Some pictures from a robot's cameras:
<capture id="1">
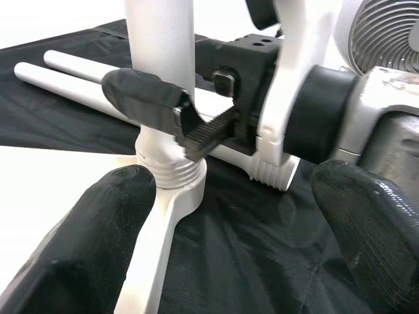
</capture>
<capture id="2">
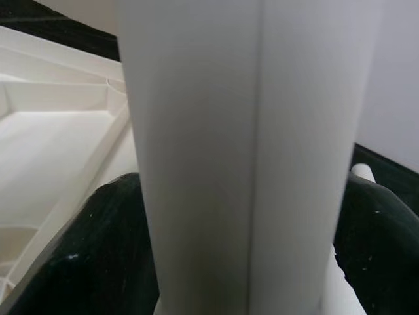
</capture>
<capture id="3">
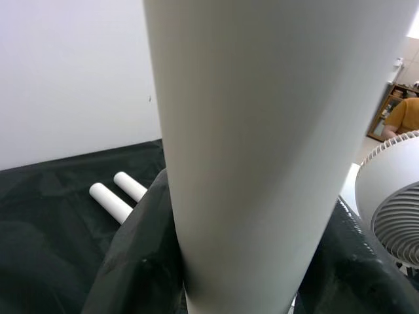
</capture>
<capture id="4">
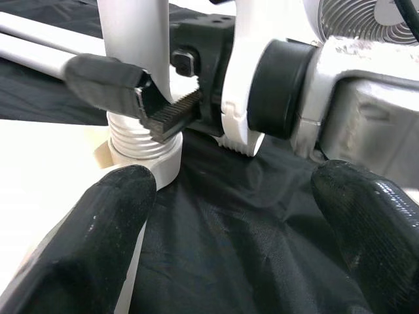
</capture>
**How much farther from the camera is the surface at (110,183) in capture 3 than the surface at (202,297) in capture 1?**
389 mm

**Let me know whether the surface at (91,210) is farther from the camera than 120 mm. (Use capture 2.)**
no

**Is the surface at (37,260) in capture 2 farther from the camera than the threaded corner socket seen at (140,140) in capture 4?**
no

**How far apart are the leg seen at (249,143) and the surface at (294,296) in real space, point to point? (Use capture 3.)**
46 mm

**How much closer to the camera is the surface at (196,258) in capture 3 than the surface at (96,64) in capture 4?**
57 mm

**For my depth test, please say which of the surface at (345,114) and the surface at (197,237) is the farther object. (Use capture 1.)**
the surface at (197,237)

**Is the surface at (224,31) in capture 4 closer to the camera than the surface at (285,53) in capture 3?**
no

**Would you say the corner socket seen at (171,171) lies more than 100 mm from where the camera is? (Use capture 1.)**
yes

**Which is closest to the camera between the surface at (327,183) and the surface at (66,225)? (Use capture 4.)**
the surface at (66,225)

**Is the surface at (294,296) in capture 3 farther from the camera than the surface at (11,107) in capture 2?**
no

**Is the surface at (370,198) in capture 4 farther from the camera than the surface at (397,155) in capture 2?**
no

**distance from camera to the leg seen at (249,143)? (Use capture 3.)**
50 mm

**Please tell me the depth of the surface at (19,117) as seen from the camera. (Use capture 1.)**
327 mm

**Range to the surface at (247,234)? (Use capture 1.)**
223 mm

